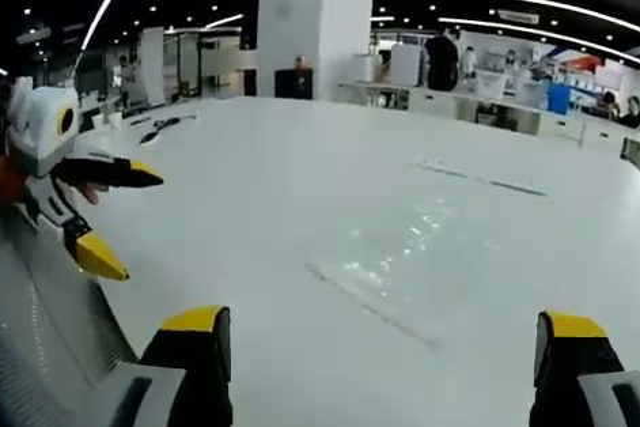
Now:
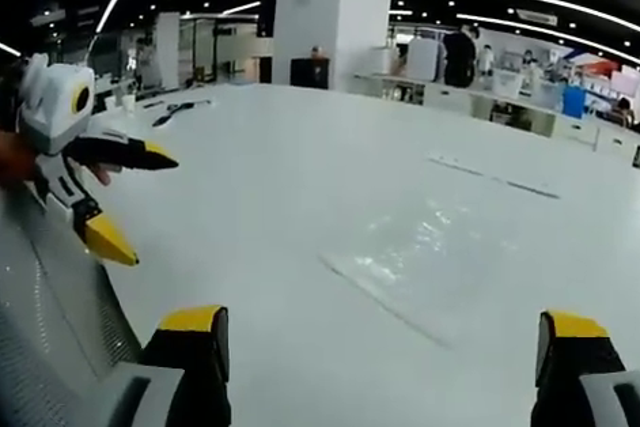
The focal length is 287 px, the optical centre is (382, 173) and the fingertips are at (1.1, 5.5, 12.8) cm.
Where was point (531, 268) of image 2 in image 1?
[520, 267]
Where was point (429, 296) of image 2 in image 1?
[417, 298]
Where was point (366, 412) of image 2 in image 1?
[359, 413]
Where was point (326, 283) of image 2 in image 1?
[315, 290]
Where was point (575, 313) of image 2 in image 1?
[573, 313]
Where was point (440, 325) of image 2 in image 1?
[430, 327]
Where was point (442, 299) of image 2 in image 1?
[430, 301]
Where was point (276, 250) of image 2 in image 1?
[264, 260]
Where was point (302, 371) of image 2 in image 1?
[295, 375]
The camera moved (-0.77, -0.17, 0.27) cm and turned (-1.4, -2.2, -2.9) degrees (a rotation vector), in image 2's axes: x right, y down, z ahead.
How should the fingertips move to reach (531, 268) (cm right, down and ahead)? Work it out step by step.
Match in image 1: (520, 267)
Lens distortion: too large to triangulate
Estimated depth ≈ 30.2 cm
Right of the camera ≈ 18.2 cm
Down from the camera ≈ 11.5 cm
From the fingertips = (right, down, depth) - fingertips = (18.2, 11.5, 30.2) - (1.1, 5.5, 12.8) = (17.1, 6.0, 17.4) cm
Would closing now pinch that exact spot? no
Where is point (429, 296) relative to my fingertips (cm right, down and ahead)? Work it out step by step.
Match in image 1: (417, 298)
Lens distortion: small
Corrected for the turn = (417, 298) rotated by (1.4, 2.2, 2.9) degrees = (422, 292)
Disparity in x = 422 - 429 = -7 px, too small to triangulate
Estimated depth ≈ 25.9 cm
Right of the camera ≈ 4.6 cm
Down from the camera ≈ 11.9 cm
From the fingertips = (right, down, depth) - fingertips = (4.6, 11.9, 25.9) - (1.1, 5.5, 12.8) = (3.5, 6.4, 13.1) cm
Would closing now pinch that exact spot? no
